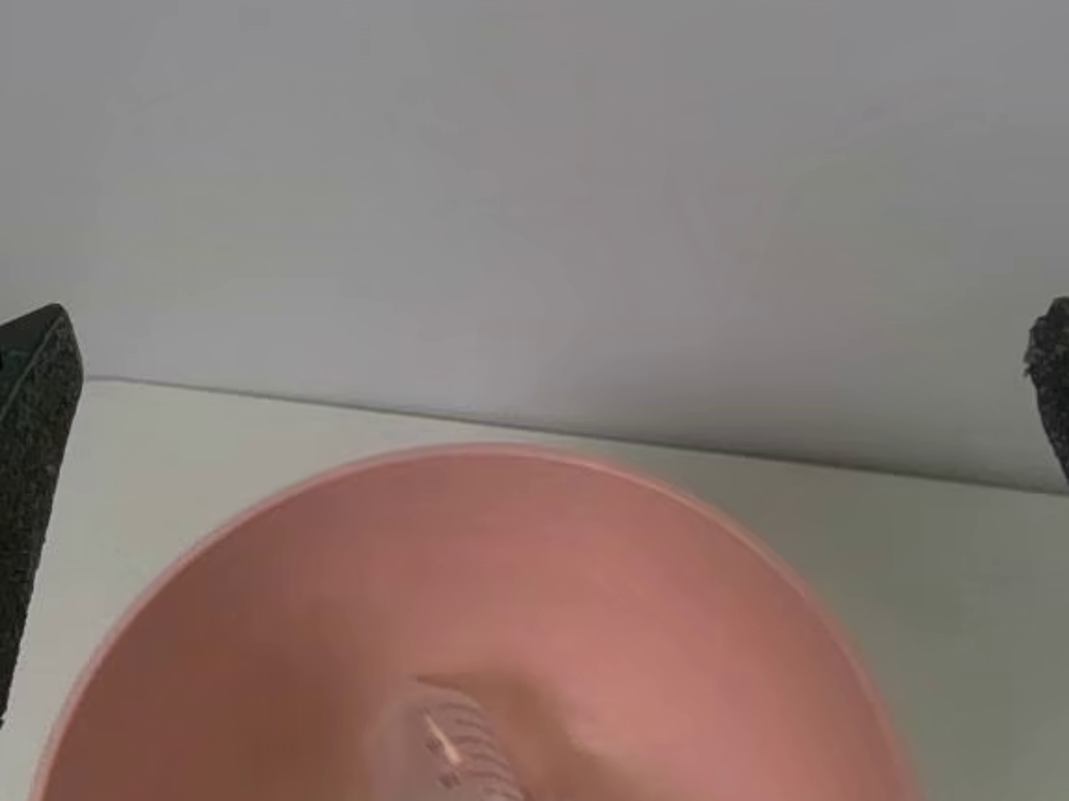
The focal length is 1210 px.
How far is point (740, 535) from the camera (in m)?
0.232
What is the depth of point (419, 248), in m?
0.301
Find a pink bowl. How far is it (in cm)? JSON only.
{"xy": [215, 686], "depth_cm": 24.6}
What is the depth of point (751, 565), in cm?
23.1
